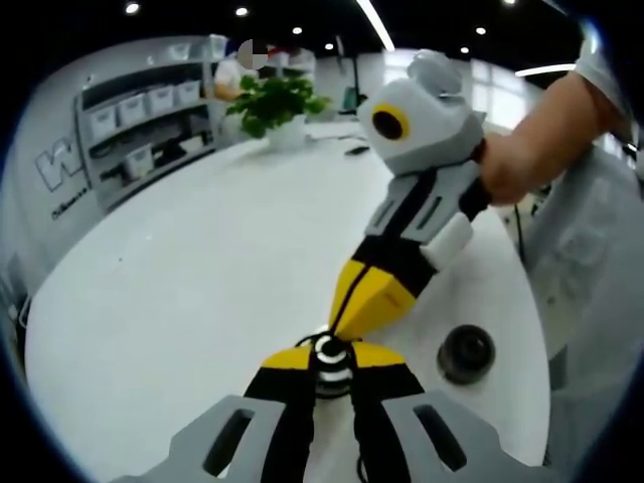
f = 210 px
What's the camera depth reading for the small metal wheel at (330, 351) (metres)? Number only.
0.122
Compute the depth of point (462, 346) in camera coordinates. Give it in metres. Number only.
0.106
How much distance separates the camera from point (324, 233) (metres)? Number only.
0.255
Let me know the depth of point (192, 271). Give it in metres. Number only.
0.217
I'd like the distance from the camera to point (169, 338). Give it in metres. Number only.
0.143
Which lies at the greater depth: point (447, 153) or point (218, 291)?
point (218, 291)
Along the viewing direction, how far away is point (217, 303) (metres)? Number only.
0.178
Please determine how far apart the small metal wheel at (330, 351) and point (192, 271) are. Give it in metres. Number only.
0.191
